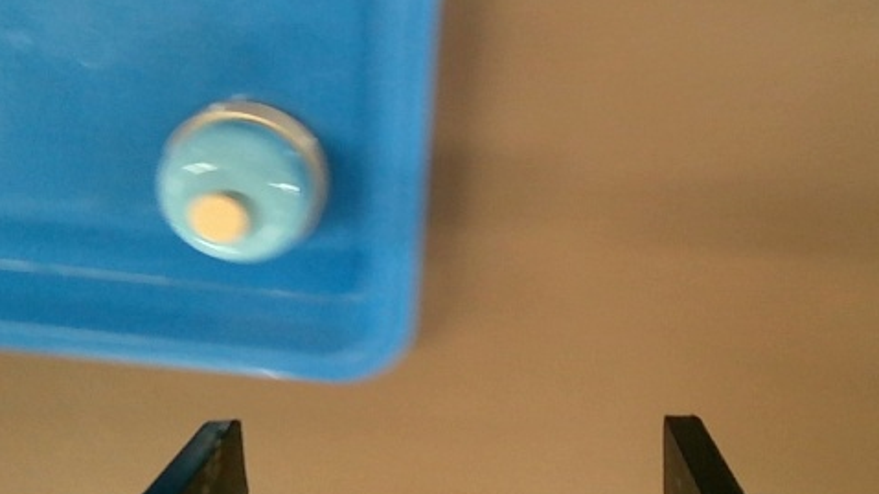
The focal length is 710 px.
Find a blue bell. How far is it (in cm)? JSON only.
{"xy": [243, 180], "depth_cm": 26.5}
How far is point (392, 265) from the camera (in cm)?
28.7
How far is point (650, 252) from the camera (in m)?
0.318
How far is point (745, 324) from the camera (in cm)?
33.2
